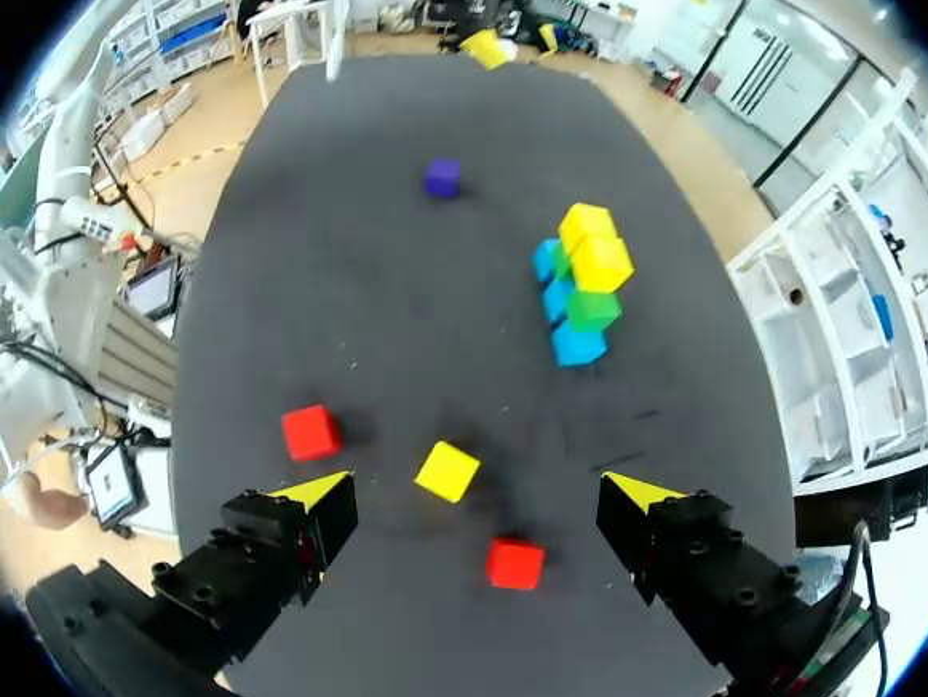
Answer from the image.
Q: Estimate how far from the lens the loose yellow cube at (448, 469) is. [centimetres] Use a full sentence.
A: Relative to the camera, the loose yellow cube at (448, 469) sits at a depth of 20.7 centimetres.
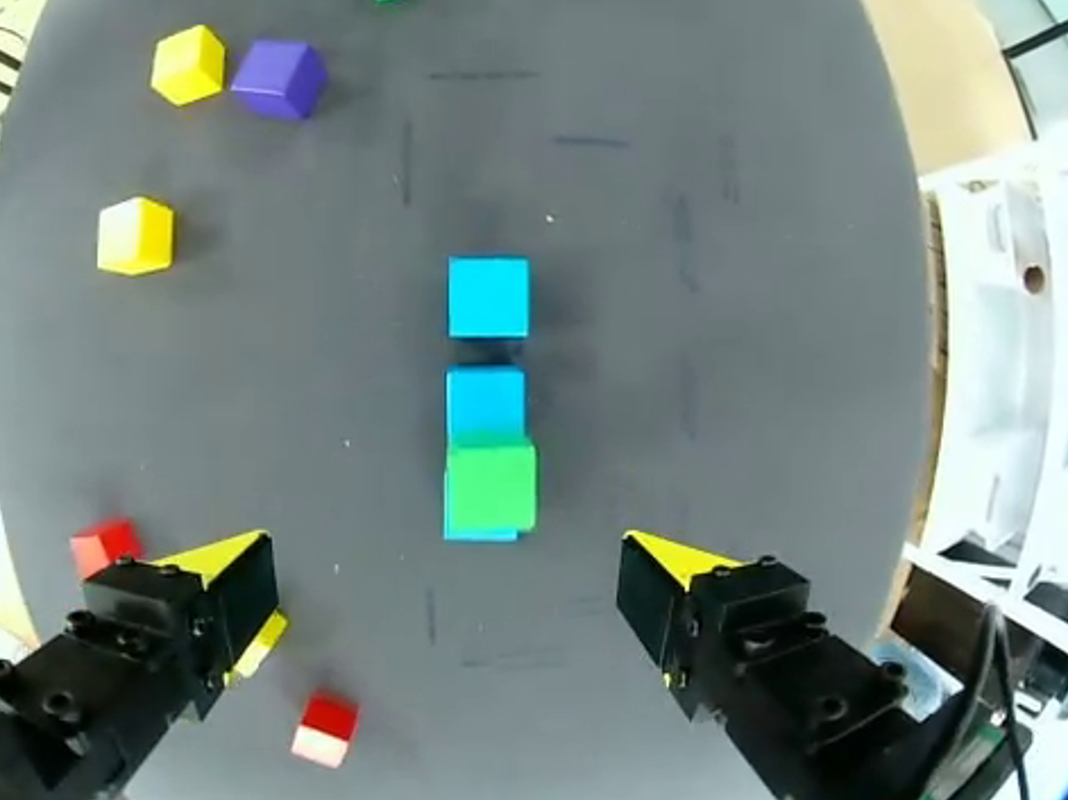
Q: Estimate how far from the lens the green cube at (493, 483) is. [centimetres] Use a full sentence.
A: Relative to the camera, the green cube at (493, 483) sits at a depth of 15.5 centimetres.
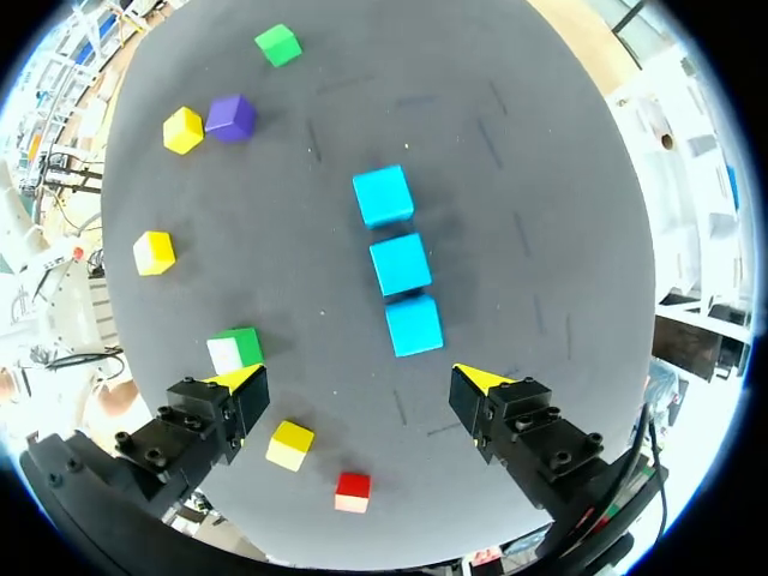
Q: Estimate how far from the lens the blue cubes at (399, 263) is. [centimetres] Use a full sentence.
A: Relative to the camera, the blue cubes at (399, 263) sits at a depth of 14.5 centimetres.
